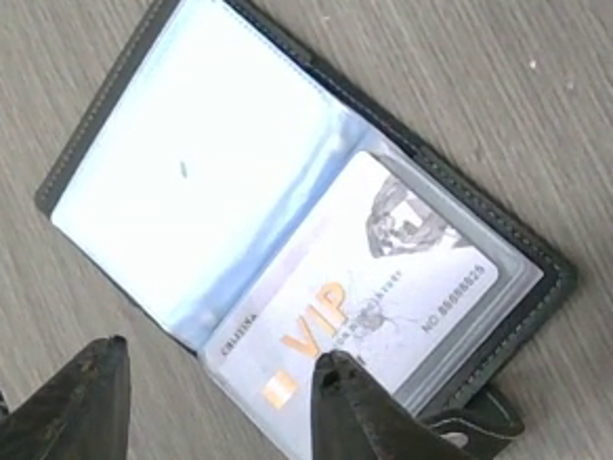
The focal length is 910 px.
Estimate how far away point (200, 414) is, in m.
0.312
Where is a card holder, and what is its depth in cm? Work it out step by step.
Location: (267, 211)
Opposite edges: (101, 87), (516, 432)
Apparent size = √((516 − 101)² + (432 − 87)²) = 540 px
True size ≈ 17.2 cm
Depth = focal length × true size ÷ apparent size = 910 × 17.2 ÷ 540 = 29.0 cm
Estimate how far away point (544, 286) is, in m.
0.248
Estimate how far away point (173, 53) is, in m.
0.289
